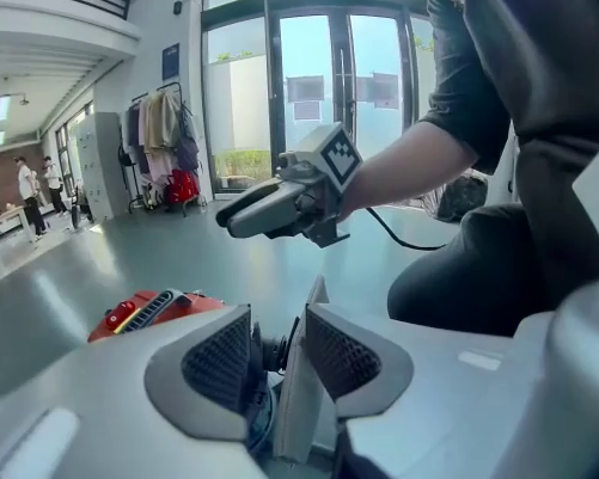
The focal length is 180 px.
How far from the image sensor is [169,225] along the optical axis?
1.554 meters

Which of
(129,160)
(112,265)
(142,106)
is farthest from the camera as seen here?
(129,160)

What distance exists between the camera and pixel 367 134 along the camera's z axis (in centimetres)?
179.3

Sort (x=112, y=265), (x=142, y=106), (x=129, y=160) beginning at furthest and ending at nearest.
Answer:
1. (x=129, y=160)
2. (x=142, y=106)
3. (x=112, y=265)

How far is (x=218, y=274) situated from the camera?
101.0cm

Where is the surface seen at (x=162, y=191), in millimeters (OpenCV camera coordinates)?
(-1555, -518, 1649)

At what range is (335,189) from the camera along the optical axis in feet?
0.710

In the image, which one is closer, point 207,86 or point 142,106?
point 142,106

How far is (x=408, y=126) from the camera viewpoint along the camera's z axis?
66.30 inches

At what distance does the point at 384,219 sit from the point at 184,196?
2142mm

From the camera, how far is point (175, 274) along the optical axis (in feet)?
3.153

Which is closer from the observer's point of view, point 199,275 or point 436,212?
point 199,275

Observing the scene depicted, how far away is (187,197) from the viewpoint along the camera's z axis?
5.711 ft

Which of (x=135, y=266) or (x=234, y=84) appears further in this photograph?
(x=234, y=84)

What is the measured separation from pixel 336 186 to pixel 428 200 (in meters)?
2.199

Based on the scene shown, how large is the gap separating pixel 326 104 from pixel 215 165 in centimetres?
162.1

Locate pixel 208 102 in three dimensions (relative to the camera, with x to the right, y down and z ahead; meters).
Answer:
(-1.132, -1.752, 1.724)

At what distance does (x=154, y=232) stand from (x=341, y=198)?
73.01 inches

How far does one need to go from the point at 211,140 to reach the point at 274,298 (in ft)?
7.186

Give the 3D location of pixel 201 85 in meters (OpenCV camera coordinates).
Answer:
(-1.193, -1.928, 1.567)

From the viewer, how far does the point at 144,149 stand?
128.0cm

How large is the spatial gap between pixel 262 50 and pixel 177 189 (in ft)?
6.367

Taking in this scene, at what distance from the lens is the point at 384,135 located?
5.830 ft
